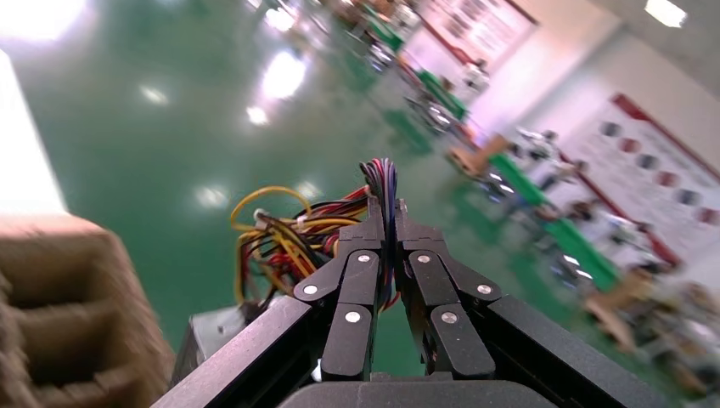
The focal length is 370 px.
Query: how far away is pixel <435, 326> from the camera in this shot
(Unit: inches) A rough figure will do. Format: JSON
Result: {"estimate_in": 3}
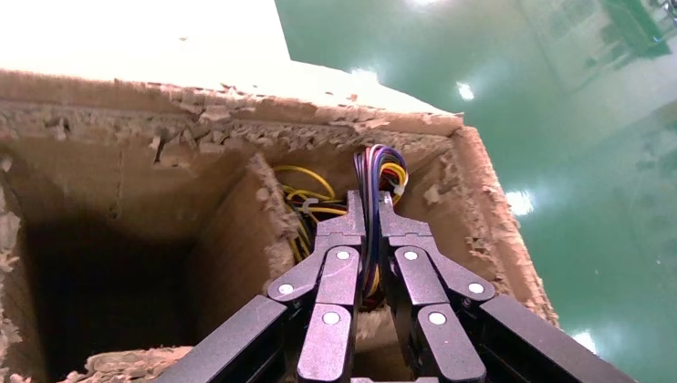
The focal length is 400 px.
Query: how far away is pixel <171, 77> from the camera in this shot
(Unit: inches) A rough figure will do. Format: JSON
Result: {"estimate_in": 6}
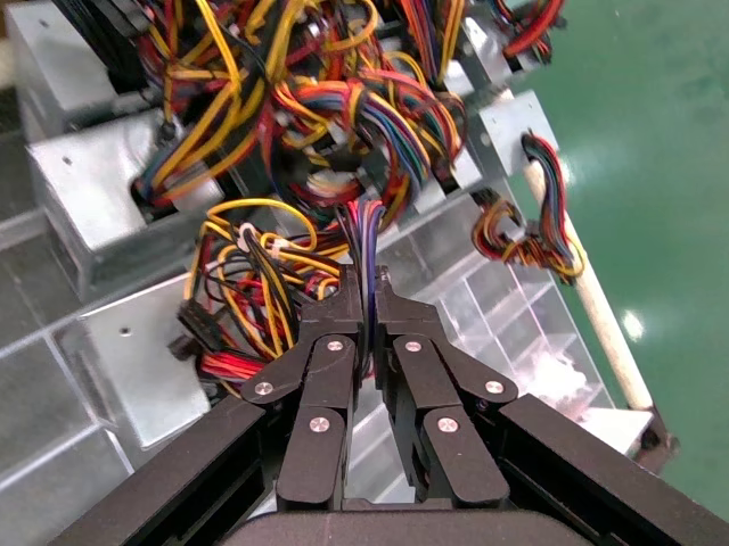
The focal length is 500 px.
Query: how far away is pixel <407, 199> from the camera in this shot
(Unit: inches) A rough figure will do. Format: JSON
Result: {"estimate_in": 11}
